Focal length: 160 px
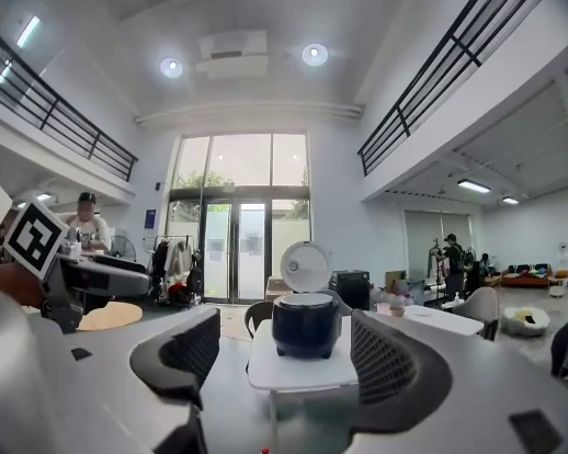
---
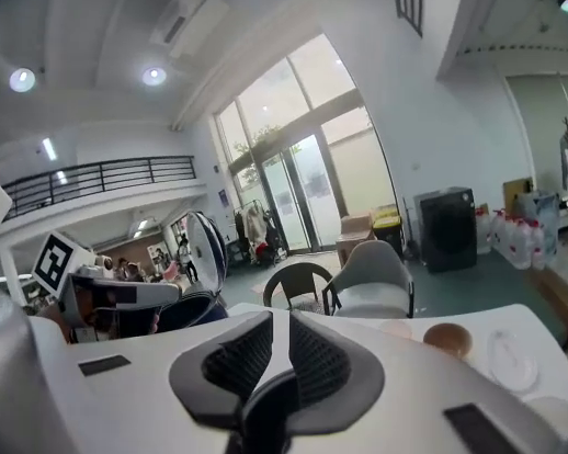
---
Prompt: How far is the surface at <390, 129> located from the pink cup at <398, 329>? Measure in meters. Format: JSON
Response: {"estimate_m": 3.11}

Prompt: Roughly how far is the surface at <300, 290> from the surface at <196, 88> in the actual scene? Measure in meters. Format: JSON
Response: {"estimate_m": 5.71}

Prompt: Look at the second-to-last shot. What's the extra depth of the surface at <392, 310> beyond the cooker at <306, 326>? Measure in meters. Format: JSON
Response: {"estimate_m": 0.38}

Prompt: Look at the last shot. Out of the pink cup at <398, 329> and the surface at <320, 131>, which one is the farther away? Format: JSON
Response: {"estimate": "surface at <320, 131>"}

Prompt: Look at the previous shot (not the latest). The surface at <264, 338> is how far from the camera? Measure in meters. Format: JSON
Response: {"estimate_m": 0.73}

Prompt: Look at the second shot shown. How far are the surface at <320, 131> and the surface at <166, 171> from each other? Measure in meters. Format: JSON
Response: {"estimate_m": 4.62}

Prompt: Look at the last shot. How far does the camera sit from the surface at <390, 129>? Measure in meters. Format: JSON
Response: {"estimate_m": 2.28}

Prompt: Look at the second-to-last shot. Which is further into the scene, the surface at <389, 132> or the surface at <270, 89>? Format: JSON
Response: {"estimate": "surface at <270, 89>"}

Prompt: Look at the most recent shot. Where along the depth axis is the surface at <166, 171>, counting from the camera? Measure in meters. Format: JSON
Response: {"estimate_m": 4.43}

